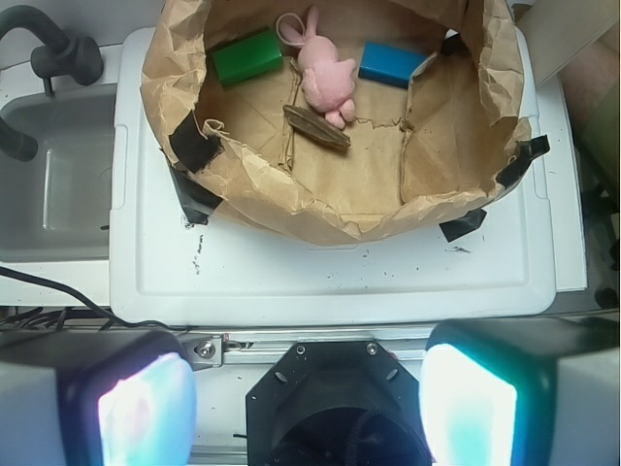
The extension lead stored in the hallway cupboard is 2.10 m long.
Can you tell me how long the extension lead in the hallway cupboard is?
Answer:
The extension lead is 2.10 m long.
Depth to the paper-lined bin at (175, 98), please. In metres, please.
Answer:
0.180 metres.
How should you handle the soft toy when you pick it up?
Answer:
Grip its body with a gentle squeeze
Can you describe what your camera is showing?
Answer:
A brown paper enclosure with black tape on its edges sits on a white plastic surface and holds a few small items, with a grey sink to the left and my gripper along the bottom.
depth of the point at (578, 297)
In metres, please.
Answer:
0.285 metres.
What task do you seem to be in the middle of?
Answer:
Picking objects from a paper-lined container
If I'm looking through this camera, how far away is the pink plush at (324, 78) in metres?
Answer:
0.269 metres.
